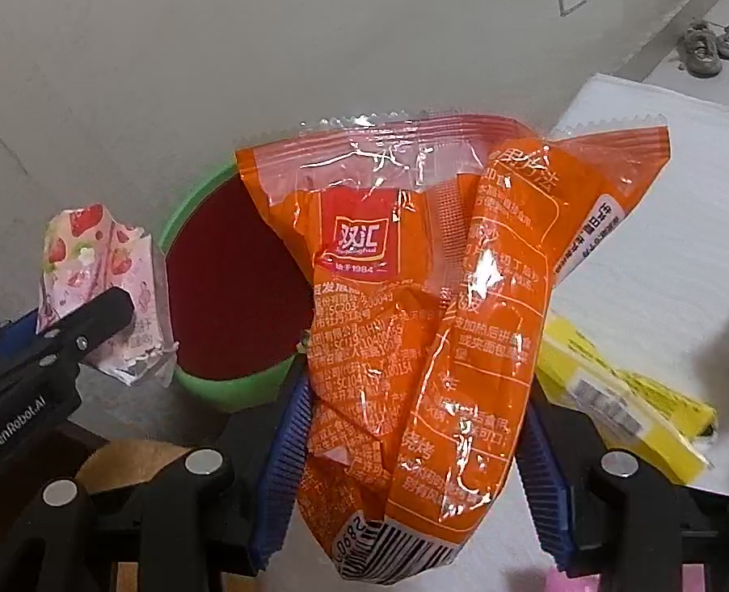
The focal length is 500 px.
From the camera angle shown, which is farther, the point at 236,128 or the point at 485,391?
the point at 236,128

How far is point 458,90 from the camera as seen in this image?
67.0cm

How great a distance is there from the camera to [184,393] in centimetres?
68.2

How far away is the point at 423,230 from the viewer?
0.359 ft

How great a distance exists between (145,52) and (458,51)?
0.43 m

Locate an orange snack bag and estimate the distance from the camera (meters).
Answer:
(415,333), 0.100 meters

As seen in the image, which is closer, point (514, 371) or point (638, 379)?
point (514, 371)

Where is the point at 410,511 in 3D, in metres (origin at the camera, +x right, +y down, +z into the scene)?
(0.008, 0.041, 0.088)

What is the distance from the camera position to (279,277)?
1.736ft

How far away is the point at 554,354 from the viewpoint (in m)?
0.23

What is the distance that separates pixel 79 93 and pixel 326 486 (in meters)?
0.46

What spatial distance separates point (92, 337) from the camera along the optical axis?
0.18m

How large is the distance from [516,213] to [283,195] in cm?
5.9

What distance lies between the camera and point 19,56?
333mm

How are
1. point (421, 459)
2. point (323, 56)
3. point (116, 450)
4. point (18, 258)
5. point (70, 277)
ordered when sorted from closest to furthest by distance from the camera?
1. point (421, 459)
2. point (70, 277)
3. point (116, 450)
4. point (18, 258)
5. point (323, 56)

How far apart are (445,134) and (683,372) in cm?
21.1

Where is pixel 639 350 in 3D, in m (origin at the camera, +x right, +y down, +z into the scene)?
(0.156, 0.035, 0.253)

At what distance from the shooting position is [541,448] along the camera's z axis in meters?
0.08
